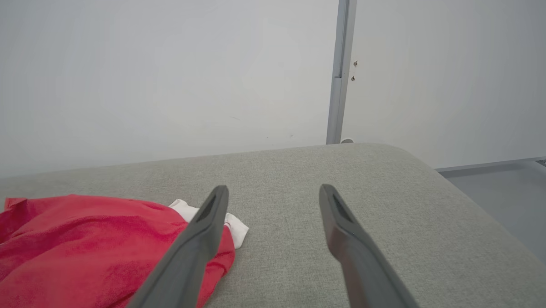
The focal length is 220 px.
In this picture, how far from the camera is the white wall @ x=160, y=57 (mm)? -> Somewhere near 479 millimeters.
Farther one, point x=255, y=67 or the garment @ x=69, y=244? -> Farther: point x=255, y=67
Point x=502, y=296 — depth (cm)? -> I'd estimate 19.3 centimeters.
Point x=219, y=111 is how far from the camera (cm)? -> Somewhere near 55.9 centimeters.
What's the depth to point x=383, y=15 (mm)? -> Somewhere near 562 millimeters.
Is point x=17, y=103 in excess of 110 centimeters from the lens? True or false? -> false
